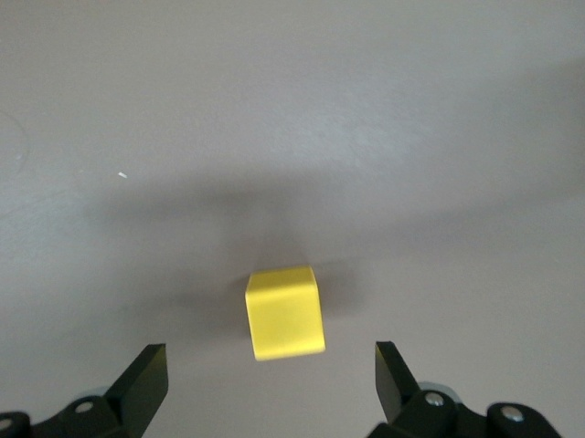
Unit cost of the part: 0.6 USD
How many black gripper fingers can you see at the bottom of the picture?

Two

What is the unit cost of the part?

0.6 USD

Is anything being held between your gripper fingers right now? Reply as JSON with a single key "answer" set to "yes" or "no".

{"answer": "no"}

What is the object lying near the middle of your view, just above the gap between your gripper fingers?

A yellow block

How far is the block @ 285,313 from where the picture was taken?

245 millimeters.

